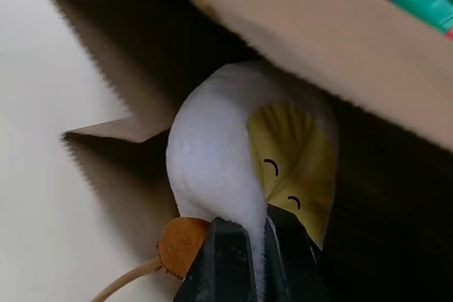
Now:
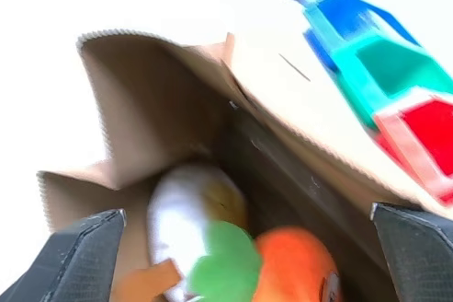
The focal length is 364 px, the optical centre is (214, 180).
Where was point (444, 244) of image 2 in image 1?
on the gripper
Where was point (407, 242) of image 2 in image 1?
on the gripper
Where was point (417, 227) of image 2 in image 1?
on the gripper
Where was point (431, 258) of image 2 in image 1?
on the gripper
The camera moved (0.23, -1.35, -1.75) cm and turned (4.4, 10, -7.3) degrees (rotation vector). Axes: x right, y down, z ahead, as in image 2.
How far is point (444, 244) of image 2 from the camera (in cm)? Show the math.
In image 1: it moves with the camera, so can't triangulate
Depth by eye ≈ 7.0 cm
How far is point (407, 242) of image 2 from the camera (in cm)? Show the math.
In image 1: it moves with the camera, so can't triangulate
Depth by eye ≈ 8.4 cm
